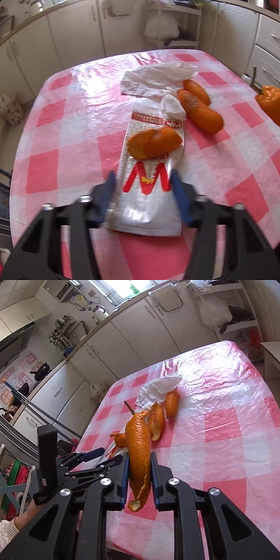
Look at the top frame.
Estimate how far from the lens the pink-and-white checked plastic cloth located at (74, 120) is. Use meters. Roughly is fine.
0.18 meters
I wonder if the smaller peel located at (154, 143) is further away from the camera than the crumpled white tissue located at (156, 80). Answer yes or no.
no
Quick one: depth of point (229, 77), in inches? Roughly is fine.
10 inches
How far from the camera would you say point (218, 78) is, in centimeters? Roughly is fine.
24 centimeters
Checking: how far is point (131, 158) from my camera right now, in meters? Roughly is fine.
0.13 meters
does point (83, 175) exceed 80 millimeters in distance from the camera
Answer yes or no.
yes
